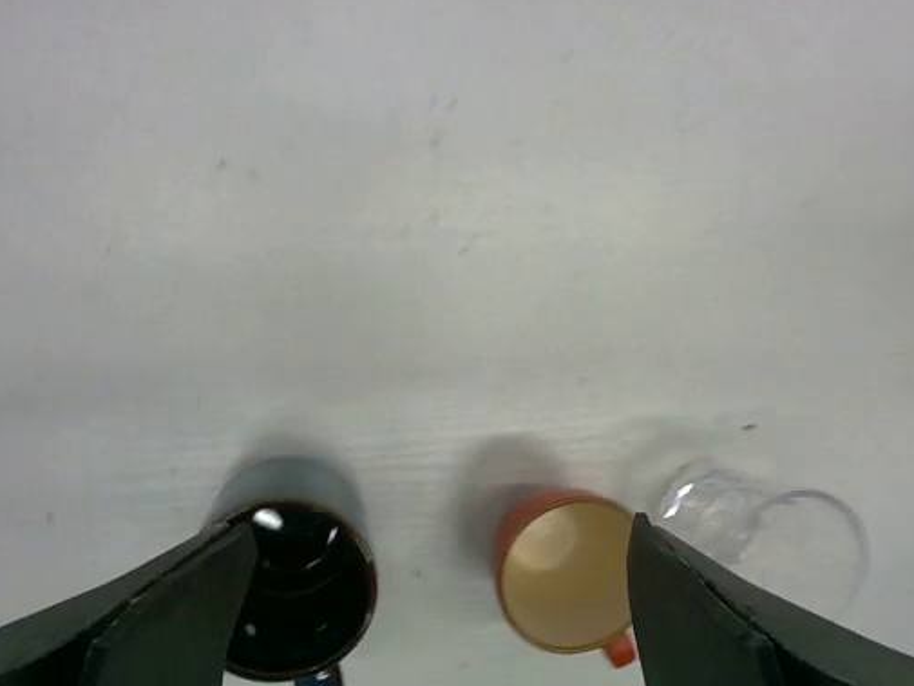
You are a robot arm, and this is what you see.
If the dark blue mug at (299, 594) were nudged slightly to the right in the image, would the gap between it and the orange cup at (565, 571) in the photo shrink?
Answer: yes
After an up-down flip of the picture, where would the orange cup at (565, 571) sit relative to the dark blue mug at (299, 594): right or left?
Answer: right
